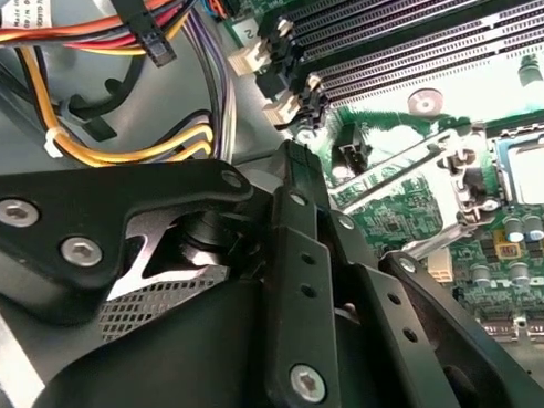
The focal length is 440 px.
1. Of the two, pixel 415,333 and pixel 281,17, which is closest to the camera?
Pixel 415,333.
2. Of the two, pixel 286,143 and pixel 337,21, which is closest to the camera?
Pixel 337,21.
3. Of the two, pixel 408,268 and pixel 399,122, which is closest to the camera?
Pixel 408,268.
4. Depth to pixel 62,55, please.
Approx. 17.4 cm.
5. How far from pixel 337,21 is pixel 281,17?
Approx. 1.6 cm.
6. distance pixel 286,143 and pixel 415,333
Approx. 9.1 cm.
